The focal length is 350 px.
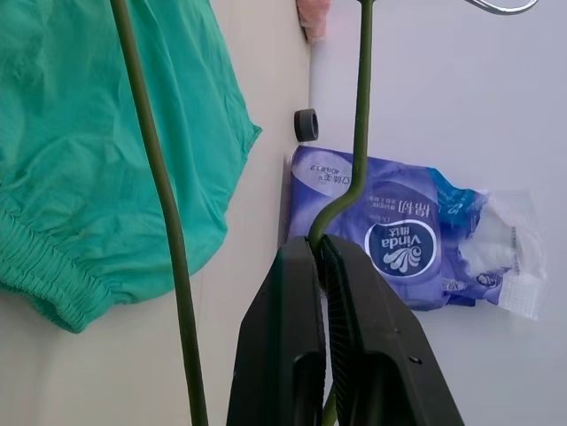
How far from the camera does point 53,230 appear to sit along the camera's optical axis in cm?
16.9

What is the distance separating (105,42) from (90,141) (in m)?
0.06

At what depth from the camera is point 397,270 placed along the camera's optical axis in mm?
525

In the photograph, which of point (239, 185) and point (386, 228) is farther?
point (386, 228)

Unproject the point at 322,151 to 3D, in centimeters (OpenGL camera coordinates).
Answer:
(6.4, 10.4, -56.7)

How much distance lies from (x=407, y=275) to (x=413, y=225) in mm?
81

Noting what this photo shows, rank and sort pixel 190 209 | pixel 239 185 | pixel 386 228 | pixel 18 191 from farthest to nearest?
1. pixel 386 228
2. pixel 239 185
3. pixel 190 209
4. pixel 18 191

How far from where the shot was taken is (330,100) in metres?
0.76

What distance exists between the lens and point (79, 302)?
0.17 m

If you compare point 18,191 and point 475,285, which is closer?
point 18,191

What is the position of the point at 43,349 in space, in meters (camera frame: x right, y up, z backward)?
(-0.116, -0.065, -0.167)

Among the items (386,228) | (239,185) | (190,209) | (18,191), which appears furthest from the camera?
(386,228)

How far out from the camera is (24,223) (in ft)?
0.51

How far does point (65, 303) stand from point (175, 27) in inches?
8.29

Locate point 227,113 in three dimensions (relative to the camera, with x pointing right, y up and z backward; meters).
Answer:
(-0.058, 0.108, -0.367)

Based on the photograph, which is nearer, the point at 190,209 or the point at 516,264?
the point at 190,209

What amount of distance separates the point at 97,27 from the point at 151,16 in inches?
2.86

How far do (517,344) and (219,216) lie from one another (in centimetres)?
52.3

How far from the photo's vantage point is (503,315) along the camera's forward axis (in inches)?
22.17

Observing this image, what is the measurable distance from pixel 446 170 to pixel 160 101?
1.877 feet

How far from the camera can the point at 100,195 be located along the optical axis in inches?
7.67

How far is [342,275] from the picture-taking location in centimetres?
7.6

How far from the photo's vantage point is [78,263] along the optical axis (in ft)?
0.59
